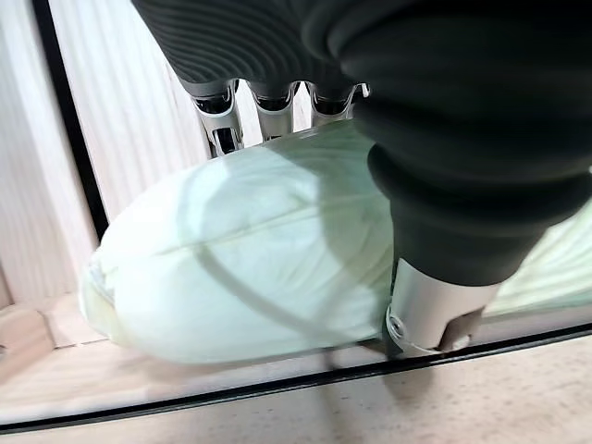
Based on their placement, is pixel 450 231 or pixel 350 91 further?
pixel 350 91

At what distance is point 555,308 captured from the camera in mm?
100

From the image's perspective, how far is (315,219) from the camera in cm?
11.3

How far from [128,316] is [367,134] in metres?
0.132

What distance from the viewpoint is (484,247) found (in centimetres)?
6.8

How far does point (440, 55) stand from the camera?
54mm

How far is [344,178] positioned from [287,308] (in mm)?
55

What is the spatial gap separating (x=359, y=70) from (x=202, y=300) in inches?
4.05

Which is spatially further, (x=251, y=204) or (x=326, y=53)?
(x=251, y=204)

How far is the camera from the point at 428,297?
3.67 inches

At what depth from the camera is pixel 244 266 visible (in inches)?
4.68

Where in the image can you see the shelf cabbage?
(240, 253)

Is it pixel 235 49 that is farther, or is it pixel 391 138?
pixel 235 49

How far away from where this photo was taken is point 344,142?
11.3 centimetres

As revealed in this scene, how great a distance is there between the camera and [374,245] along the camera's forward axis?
4.40 inches

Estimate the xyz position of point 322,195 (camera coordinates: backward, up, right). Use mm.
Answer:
(-111, 17, 8)

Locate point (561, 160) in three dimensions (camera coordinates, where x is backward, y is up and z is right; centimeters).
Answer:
(-4.4, 1.2, 3.9)
